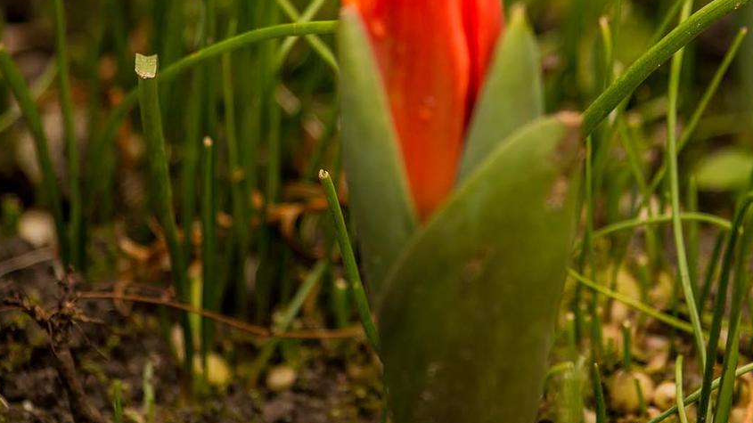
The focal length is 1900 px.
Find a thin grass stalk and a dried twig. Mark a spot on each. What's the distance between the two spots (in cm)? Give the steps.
Thin grass stalk: at (166, 193), depth ≈ 34.3 cm
Dried twig: at (221, 318), depth ≈ 34.7 cm
Difference across the image ≈ 2.5 cm
Depth difference = 34.7 − 34.3 = 0.4 cm
Total distance = √(difference across the image² + depth difference²) = √(2.5² + 0.4²) = 2.5 cm
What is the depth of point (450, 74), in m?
0.266
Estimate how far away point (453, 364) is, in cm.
26.9
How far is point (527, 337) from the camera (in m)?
0.271
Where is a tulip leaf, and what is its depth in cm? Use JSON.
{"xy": [371, 156], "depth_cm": 26.3}
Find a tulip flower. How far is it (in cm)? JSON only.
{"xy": [429, 30], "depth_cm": 26.5}
